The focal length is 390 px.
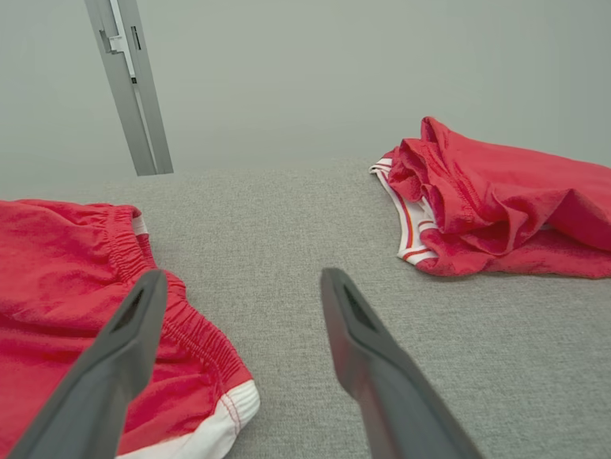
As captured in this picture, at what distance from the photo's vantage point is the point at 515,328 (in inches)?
9.51

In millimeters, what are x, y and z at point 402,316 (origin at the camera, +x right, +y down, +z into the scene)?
(57, 52, 245)

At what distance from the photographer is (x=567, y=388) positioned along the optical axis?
8.32 inches

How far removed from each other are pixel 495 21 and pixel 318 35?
0.274m

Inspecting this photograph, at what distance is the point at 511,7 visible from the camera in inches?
26.39

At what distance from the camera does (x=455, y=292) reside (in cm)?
26.4

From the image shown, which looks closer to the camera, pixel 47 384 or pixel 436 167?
pixel 47 384

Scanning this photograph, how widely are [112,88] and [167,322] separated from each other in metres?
0.615

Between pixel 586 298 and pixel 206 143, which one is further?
pixel 206 143

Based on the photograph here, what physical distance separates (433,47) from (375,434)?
0.721m

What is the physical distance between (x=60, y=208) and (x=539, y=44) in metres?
0.760

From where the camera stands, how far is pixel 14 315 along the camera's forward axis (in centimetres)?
18.5

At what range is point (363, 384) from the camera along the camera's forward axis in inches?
3.22

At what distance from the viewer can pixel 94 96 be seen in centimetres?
65.9

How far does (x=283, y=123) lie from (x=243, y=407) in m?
0.620

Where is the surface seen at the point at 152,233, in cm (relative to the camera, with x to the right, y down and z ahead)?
(-12.9, 0.3, 31.9)

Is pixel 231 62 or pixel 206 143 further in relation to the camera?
pixel 206 143

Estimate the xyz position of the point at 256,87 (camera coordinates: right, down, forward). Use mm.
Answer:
(-84, -245, 686)

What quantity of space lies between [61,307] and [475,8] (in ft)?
2.360

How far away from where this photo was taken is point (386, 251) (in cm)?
29.9

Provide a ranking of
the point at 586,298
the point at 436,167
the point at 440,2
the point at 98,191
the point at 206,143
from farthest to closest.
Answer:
the point at 206,143, the point at 440,2, the point at 98,191, the point at 436,167, the point at 586,298

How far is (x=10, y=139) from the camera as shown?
2.221ft

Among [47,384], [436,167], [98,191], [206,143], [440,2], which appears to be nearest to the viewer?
[47,384]
